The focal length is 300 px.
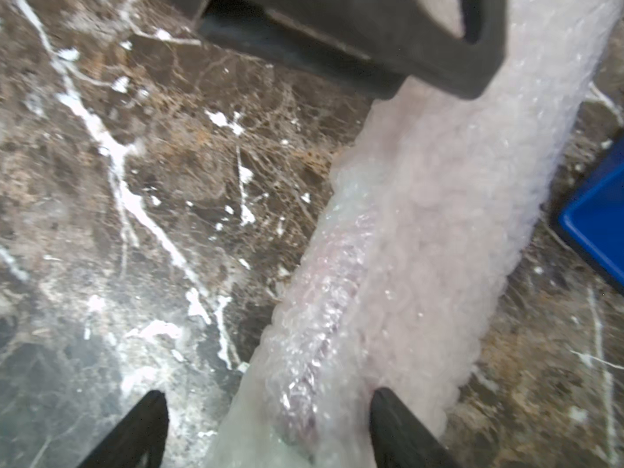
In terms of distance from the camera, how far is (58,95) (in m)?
0.156

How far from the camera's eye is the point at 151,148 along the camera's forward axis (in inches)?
6.28

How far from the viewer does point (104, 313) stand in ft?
0.465

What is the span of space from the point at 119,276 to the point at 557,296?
0.773 feet

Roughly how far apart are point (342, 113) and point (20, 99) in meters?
0.193

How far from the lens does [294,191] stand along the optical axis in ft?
0.549

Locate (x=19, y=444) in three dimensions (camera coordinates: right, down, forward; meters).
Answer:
(-0.147, 0.099, 0.126)

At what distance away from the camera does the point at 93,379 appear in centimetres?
13.6

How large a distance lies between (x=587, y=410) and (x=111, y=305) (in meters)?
0.250

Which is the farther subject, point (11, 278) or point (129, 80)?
point (129, 80)

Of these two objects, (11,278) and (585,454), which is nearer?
(11,278)

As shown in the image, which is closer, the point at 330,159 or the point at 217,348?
the point at 217,348

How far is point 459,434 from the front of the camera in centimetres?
16.0

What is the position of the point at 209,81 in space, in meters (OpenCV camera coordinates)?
(-0.062, -0.086, 0.171)

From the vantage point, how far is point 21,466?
12.5cm

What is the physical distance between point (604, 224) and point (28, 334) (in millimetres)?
295

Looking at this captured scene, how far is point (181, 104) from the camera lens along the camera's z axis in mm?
166

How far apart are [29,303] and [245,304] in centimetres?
11.7

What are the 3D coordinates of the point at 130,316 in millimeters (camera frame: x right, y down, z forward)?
(-97, 41, 143)

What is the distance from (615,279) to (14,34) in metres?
0.365

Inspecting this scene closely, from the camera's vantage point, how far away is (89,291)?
0.142 meters
